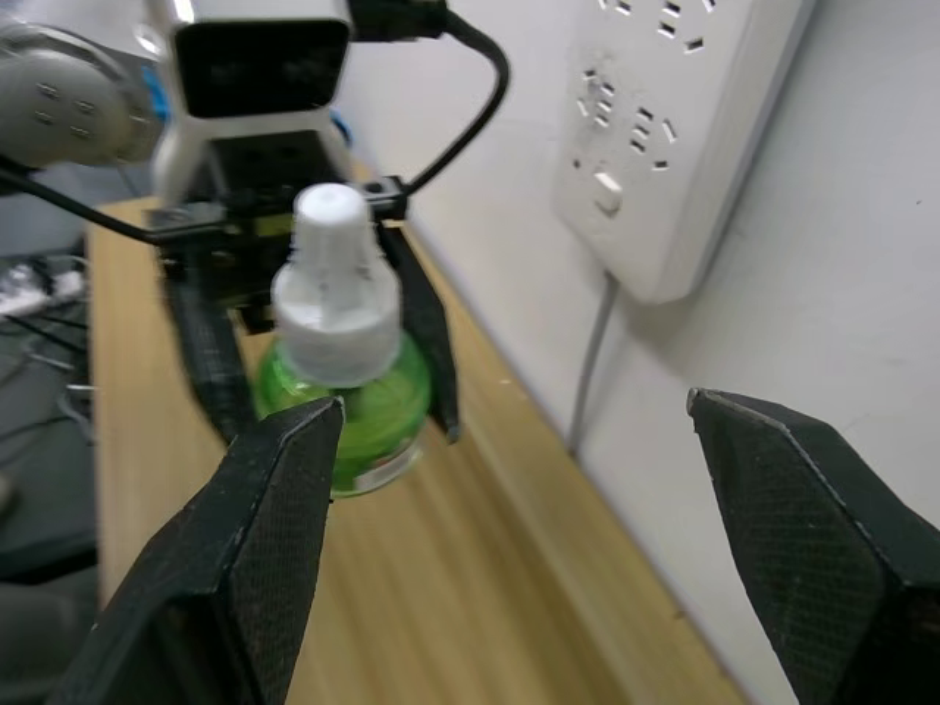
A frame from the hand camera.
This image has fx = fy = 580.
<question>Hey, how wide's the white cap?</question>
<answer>around 2.8 centimeters</answer>
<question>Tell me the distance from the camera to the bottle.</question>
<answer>around 12.8 centimeters</answer>
